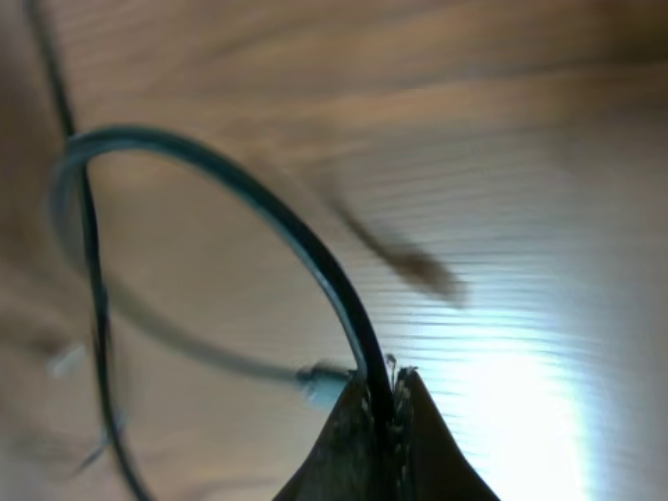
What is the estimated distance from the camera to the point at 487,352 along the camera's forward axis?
17.9cm

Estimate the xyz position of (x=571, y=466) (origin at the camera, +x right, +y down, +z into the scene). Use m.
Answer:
(0.095, 0.087, 0.173)

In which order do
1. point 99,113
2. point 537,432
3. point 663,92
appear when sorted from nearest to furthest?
point 663,92
point 537,432
point 99,113

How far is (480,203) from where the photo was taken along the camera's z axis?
6.52 inches

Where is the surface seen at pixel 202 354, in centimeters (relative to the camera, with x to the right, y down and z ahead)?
(-7.5, 6.0, 26.7)

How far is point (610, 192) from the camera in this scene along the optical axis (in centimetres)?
14.3

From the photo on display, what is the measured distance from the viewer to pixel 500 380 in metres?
0.179

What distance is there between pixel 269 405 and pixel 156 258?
0.344ft

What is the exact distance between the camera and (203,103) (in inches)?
8.69

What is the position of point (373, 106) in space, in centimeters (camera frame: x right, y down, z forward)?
(1.6, -5.7, 17.8)

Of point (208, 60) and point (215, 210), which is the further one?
point (215, 210)

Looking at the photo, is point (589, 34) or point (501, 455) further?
point (501, 455)

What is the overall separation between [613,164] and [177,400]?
271 mm

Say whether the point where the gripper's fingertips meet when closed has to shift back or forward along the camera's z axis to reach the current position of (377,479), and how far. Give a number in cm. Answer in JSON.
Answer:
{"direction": "back", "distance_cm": 3.4}

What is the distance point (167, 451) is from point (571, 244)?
285 millimetres

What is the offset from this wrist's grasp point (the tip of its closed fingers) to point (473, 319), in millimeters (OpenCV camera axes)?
(48, -7, 84)

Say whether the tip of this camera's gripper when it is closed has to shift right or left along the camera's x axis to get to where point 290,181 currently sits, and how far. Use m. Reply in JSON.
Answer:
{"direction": "left", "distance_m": 0.028}

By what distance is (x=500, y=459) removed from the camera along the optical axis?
188mm

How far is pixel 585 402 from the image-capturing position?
16.4 cm

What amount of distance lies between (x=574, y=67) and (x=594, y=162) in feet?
0.104

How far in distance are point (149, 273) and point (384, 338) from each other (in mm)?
150

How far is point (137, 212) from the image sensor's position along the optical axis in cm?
26.5

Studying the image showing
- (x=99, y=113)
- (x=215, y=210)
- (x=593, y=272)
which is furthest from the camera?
(x=99, y=113)

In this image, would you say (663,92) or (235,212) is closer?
(663,92)

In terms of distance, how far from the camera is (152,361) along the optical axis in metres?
0.294

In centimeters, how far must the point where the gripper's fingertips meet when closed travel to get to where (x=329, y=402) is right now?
14.1

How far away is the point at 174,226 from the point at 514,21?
19.2 centimetres
